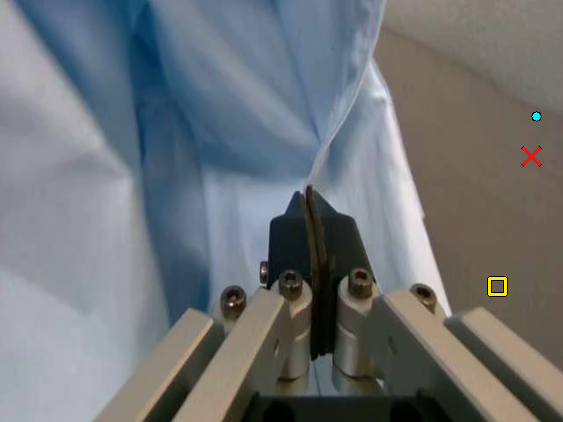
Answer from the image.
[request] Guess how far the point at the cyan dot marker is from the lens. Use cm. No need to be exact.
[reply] 33 cm
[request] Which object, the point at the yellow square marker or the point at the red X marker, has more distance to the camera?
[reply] The point at the red X marker
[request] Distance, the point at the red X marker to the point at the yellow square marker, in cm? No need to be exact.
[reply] 15 cm
